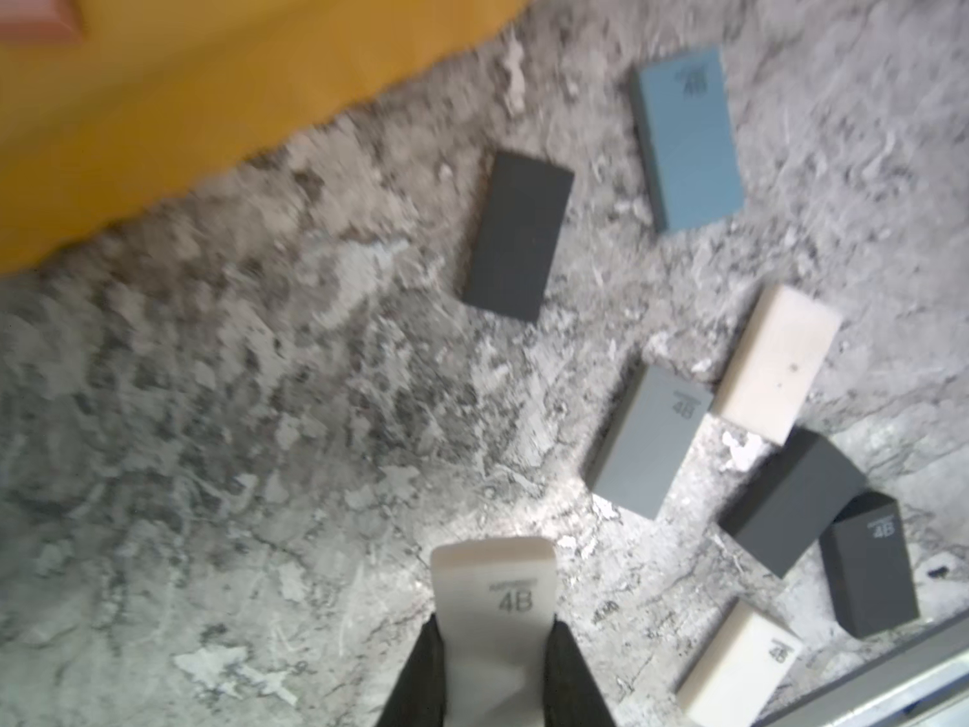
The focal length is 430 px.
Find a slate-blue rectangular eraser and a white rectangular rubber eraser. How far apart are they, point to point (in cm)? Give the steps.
Slate-blue rectangular eraser: at (678, 98), depth ≈ 12.7 cm
White rectangular rubber eraser: at (739, 672), depth ≈ 15.4 cm
Difference in the image plane ≈ 17.7 cm
Depth difference = 15.4 - 12.7 = 2.7 cm
Total distance = √(difference in the image plane² + depth difference²) = √(17.7² + 2.7²) = 17.9 cm
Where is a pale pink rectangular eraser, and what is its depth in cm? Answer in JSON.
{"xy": [62, 25], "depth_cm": 11.6}
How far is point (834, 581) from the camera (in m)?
0.157
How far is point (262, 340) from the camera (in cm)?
13.9
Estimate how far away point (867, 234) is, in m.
0.143
